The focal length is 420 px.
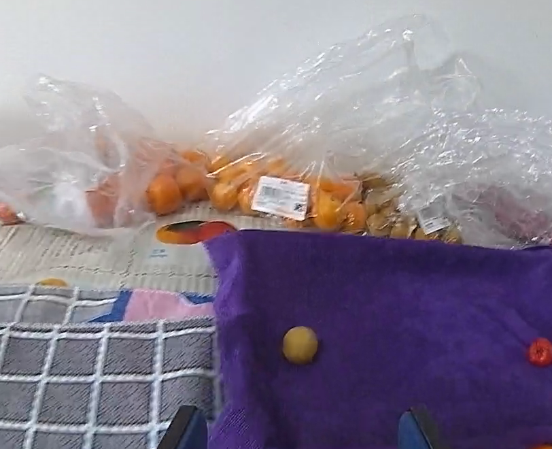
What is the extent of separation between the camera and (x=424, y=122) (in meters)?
0.43

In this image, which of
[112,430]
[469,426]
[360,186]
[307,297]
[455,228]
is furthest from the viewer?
[360,186]

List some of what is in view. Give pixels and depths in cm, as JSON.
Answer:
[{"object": "grey checked cloth", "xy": [38, 380], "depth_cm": 24.0}, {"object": "small red fruit", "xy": [540, 351], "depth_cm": 28.2}, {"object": "small yellow-green fruit", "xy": [300, 344], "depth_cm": 26.5}]

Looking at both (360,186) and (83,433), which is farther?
(360,186)

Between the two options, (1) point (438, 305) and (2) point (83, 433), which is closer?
(2) point (83, 433)

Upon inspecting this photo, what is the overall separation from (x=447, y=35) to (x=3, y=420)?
1.848 feet

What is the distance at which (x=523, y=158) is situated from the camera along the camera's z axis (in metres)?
0.36

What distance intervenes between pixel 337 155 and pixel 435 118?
4.65 inches

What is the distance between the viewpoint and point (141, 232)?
0.39 m

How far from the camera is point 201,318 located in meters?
0.30

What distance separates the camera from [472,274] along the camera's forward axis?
37.1 cm

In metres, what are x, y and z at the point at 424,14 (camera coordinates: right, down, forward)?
(0.163, -0.252, 0.422)

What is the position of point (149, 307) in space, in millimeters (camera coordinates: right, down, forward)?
(-98, 61, 308)

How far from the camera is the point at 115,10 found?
1.328 ft

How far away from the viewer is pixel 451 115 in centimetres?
40.9

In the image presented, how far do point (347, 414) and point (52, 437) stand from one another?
7.45 inches

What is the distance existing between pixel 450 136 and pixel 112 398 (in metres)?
0.39

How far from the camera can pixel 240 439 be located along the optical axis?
7.23 inches
